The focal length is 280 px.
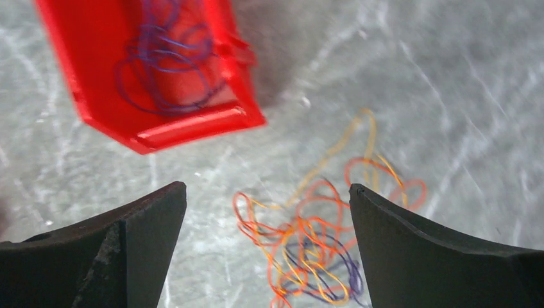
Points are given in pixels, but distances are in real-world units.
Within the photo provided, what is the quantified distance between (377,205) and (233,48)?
0.423ft

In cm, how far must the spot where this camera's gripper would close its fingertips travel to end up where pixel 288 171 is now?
11.9

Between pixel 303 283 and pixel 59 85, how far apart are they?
32.5 centimetres

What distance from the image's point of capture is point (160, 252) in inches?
4.56

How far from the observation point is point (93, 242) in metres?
0.075

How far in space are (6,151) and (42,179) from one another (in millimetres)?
49

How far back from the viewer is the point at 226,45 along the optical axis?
170mm

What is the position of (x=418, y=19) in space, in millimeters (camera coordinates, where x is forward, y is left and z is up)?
(221, -113, 107)

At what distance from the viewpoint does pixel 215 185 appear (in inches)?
11.10

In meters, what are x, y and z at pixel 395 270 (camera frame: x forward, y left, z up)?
(0.090, -0.039, -0.038)

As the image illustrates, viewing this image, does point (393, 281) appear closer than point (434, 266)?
No

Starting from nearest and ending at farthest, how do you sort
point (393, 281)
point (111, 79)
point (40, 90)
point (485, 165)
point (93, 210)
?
point (393, 281), point (111, 79), point (485, 165), point (40, 90), point (93, 210)

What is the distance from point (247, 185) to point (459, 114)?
0.199 m

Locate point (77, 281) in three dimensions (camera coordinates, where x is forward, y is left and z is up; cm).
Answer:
(6.9, 5.0, -3.2)

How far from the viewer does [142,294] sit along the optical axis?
102 millimetres

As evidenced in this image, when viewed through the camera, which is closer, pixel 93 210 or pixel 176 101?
pixel 176 101

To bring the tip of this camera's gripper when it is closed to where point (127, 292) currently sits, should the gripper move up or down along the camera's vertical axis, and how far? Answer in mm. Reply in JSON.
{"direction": "down", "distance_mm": 28}

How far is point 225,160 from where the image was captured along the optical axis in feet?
0.897

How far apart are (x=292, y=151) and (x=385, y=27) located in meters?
0.130

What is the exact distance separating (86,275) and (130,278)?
0.076 feet

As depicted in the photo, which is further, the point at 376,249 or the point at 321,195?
the point at 321,195

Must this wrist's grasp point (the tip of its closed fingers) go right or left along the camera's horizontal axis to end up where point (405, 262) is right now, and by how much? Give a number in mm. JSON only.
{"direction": "right", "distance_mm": 44}

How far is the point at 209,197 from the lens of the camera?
286 mm

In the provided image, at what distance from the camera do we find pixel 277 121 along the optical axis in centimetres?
25.7

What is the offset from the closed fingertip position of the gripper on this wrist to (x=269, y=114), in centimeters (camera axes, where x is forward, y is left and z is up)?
(10.7, 0.1, 5.4)

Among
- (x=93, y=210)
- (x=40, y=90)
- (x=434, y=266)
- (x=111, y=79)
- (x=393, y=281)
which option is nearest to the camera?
(x=434, y=266)

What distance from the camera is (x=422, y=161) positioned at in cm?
24.8
